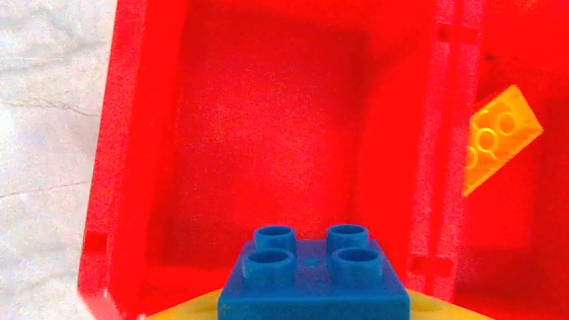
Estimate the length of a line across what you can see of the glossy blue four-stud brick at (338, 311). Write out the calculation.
Real size ≈ 2.9 cm
Edges: (218, 311), (410, 311)
Size in the image = 410 - 218 = 192 px
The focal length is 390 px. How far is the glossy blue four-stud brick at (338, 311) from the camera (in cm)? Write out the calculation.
Depth = focal length * real size / size in the image = 390 * 2.9 / 192 = 5.9 cm
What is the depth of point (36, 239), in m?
0.191
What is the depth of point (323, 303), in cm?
5.9
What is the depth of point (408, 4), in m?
0.161
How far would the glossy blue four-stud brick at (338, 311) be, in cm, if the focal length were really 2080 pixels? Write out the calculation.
Depth = focal length * real size / size in the image = 2080 * 2.9 / 192 = 31.4 cm
